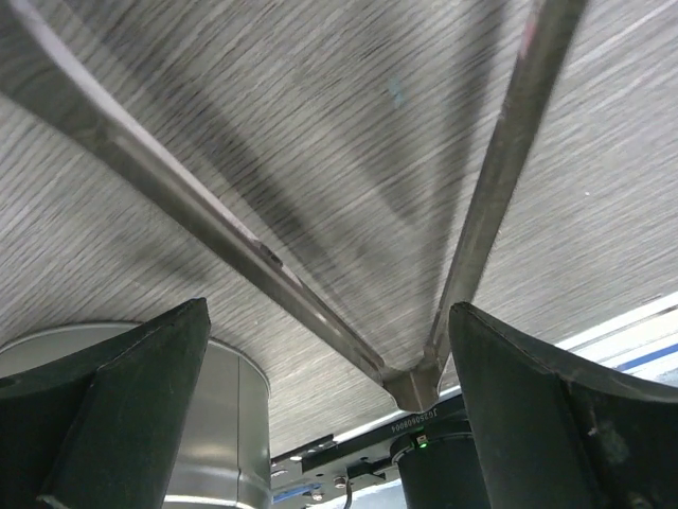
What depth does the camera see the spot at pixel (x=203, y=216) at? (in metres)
Measured from the camera, the spot at pixel (x=203, y=216) is 0.132 metres away.
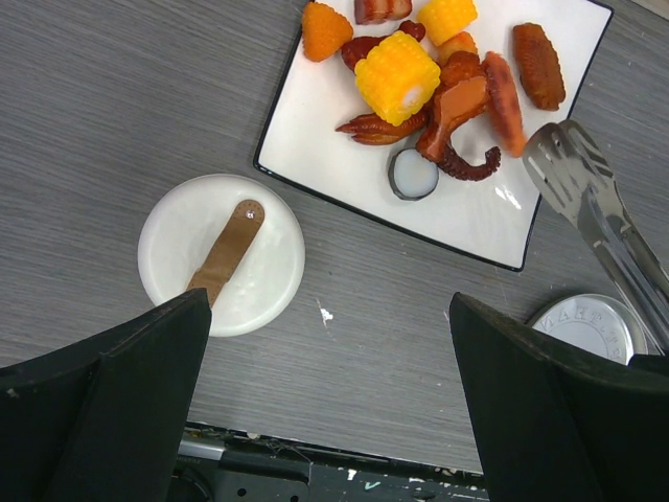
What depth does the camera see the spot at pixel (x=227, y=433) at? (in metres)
Measured from the camera, the spot at pixel (x=227, y=433) is 0.301 metres away.
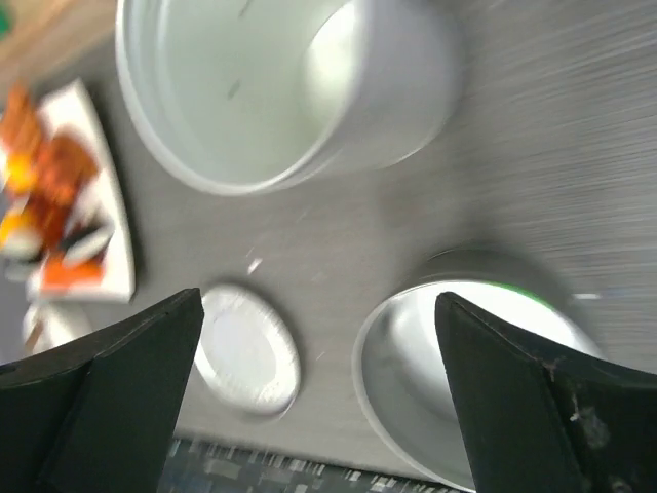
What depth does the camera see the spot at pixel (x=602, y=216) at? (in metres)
Measured from the camera, the spot at pixel (x=602, y=216) is 0.225 metres away.
